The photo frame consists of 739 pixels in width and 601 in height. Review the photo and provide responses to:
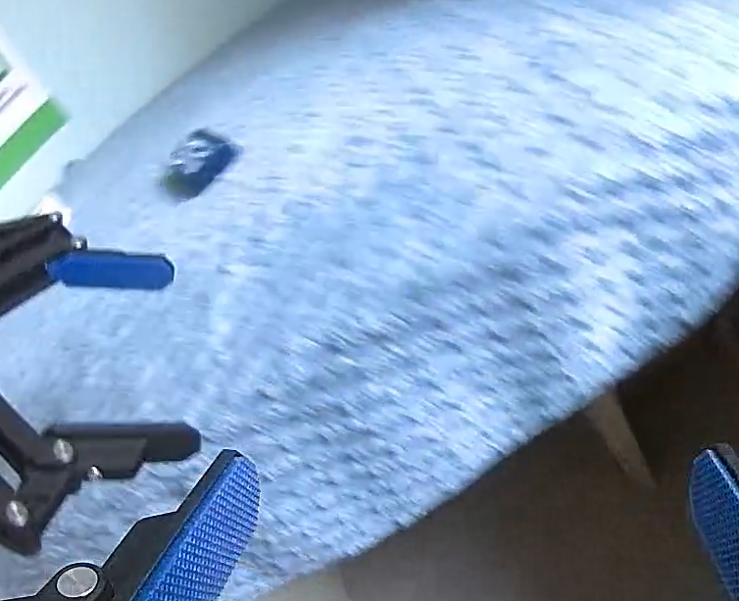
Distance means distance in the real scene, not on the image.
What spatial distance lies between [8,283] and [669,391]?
3.293 ft

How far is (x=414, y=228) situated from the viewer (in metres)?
0.326

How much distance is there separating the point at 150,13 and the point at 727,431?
113.4 cm

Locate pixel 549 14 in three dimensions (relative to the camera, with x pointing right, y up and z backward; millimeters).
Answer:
(129, 218, -404)

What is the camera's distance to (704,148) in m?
0.297

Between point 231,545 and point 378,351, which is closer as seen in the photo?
point 231,545

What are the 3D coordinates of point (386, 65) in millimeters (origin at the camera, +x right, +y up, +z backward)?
(10, 198, -482)

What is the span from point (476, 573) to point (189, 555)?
98.2cm

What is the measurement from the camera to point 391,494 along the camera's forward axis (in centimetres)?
40.8

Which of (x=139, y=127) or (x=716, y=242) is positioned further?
(x=139, y=127)

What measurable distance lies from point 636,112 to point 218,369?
0.908ft

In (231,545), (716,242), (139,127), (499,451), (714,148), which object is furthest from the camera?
(139,127)

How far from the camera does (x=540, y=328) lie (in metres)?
0.351

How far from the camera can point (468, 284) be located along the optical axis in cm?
31.8

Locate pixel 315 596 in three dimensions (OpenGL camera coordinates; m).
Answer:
(-0.110, -0.507, -0.951)

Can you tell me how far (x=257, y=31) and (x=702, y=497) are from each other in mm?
850

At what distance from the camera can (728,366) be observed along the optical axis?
911 mm

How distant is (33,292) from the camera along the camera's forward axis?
0.814 ft

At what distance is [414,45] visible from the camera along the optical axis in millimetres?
483

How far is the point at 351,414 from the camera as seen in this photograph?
34.9cm

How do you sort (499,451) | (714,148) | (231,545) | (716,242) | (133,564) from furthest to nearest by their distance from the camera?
(499,451) > (716,242) > (714,148) > (231,545) > (133,564)

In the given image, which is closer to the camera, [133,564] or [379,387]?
[133,564]

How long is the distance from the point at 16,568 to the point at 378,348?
0.323 m
